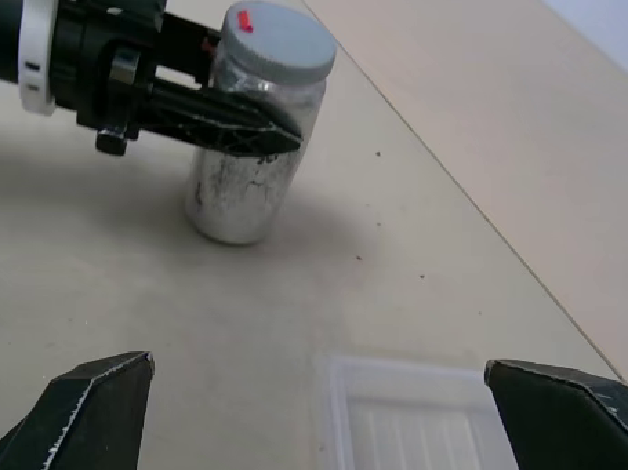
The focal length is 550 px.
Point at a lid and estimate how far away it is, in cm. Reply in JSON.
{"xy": [275, 40], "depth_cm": 23.2}
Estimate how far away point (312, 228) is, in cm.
32.2
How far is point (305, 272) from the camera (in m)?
0.30
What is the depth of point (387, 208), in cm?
35.4
